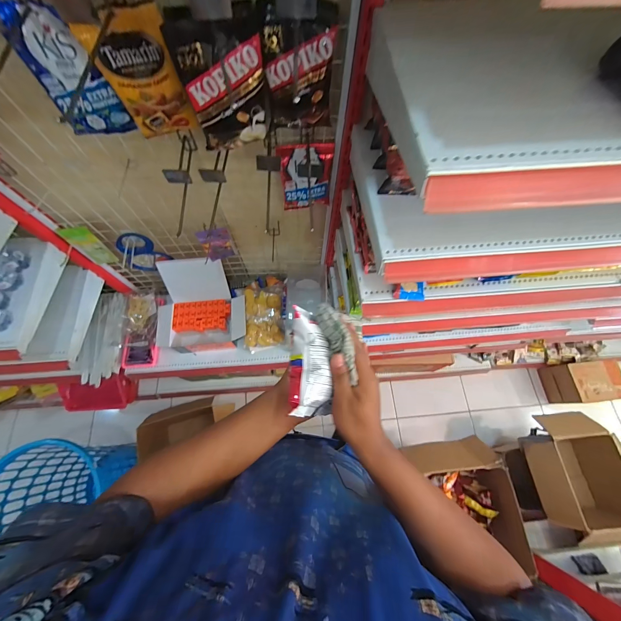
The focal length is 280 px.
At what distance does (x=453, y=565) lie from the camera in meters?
0.323

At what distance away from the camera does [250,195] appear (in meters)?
0.860

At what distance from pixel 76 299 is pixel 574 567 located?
1960 mm

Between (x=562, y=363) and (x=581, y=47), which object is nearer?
(x=581, y=47)

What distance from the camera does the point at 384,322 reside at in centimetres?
80.9

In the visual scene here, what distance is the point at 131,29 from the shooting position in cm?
43.1

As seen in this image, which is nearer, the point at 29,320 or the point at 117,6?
the point at 117,6

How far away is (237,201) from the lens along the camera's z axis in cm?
87.4

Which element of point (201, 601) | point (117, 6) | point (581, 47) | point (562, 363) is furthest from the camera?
point (562, 363)

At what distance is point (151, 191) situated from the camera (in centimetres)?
76.9

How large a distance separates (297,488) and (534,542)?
150.4 cm

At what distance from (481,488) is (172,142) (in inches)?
54.07

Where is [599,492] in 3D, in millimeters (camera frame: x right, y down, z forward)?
(1138, 715, 1113)

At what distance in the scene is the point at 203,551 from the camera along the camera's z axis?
0.238 m

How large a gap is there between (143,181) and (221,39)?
43.5 centimetres

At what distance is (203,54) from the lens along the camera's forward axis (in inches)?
16.92

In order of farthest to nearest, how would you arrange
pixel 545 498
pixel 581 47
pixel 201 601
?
pixel 545 498 → pixel 581 47 → pixel 201 601

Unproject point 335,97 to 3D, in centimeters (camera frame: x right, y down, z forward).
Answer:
(5.2, -45.4, 60.2)

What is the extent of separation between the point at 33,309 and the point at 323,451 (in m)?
0.890

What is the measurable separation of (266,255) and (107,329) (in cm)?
72.1

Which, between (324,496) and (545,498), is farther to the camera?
(545,498)

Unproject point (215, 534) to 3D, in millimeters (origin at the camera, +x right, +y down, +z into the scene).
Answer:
(-87, 204, 257)

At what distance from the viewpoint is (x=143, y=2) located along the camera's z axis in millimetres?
414
